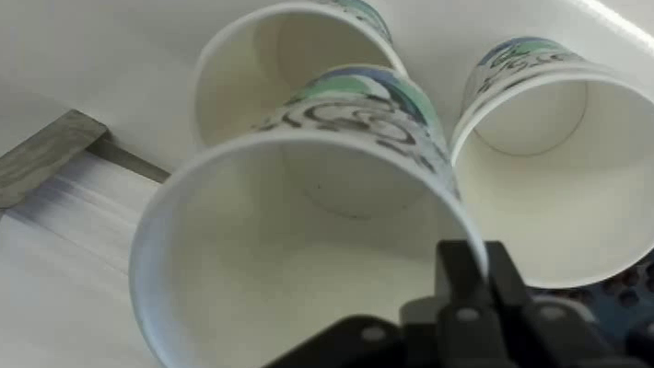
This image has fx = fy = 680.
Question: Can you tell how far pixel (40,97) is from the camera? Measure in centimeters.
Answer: The depth is 39.5 cm.

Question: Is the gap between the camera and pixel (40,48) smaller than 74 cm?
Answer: Yep.

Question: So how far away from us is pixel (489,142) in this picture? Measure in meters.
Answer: 0.359 m.

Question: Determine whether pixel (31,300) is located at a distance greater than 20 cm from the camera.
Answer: Yep.

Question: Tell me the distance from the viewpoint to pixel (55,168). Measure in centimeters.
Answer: About 33.9 cm.

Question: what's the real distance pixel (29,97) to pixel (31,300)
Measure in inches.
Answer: Somewhere around 4.8 in.

